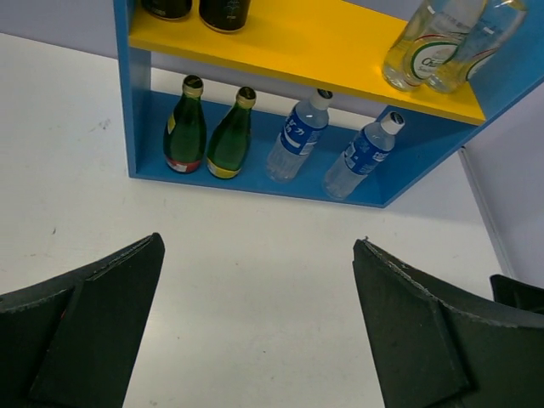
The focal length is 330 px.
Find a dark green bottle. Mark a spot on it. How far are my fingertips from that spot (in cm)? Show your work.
Where the fingertips would meet: at (257, 245), depth ≈ 14.9 cm
Dark green bottle: at (184, 142), depth ≈ 50.9 cm
Forward = object depth − fingertip depth = 50.9 − 14.9 = 36.0 cm
Right of the fingertips ≈ -12.7 cm
Down from the fingertips ≈ -11.5 cm
Distance = √(forward² + right² + down²) = √(36.0² + (-12.7)² + (-11.5)²) = 39.9 cm
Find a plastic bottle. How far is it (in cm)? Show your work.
Pixel: (372, 144)
Edges: (351, 142), (375, 166)
Span in pixels = √((375 − 351)² + (166 − 142)²) = 34 px
True span ≈ 5.7 cm
Depth = focal length × true span / span in pixels = 330 × 5.7 / 34 = 55.3 cm
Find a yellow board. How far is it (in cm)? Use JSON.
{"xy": [327, 44], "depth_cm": 44.1}
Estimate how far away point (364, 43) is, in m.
0.469
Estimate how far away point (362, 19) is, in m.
0.499
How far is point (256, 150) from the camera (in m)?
0.657
